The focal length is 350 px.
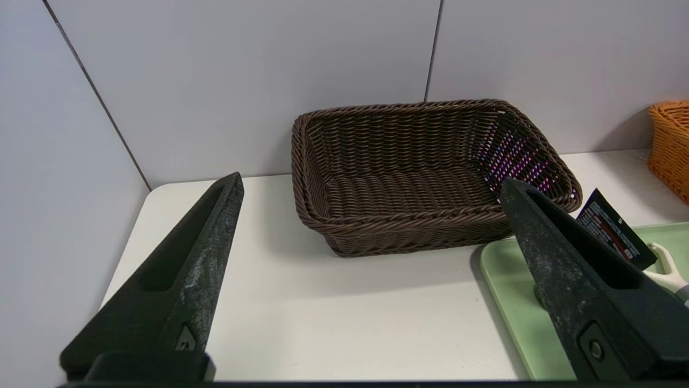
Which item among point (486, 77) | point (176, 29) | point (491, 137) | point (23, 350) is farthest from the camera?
point (491, 137)

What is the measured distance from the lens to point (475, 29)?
40.1 centimetres

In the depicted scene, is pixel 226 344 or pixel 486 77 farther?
pixel 486 77

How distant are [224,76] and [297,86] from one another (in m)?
0.087

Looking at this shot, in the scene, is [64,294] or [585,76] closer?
[64,294]

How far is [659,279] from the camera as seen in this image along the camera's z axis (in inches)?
14.83

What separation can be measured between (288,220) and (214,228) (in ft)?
1.225

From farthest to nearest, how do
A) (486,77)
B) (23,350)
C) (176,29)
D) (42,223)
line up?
1. (486,77)
2. (176,29)
3. (42,223)
4. (23,350)

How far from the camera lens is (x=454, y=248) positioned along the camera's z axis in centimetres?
42.3

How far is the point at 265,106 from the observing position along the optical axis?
0.446m

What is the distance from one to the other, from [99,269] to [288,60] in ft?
1.052

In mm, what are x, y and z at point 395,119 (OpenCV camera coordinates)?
(68, -101, 459)

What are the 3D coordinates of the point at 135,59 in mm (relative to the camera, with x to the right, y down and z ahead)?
(-234, -153, 386)

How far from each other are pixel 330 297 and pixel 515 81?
1.189 ft

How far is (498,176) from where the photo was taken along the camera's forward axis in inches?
18.53

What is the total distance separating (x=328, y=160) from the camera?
0.485 metres

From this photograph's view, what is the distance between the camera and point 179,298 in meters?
0.071

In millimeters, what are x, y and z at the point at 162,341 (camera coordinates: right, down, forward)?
(-34, 27, 64)

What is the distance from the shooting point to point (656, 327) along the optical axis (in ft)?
0.214

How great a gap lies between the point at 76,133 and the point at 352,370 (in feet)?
1.233

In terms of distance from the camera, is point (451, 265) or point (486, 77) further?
point (486, 77)

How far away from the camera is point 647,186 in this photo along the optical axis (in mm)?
499

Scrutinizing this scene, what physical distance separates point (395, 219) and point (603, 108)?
0.397 m
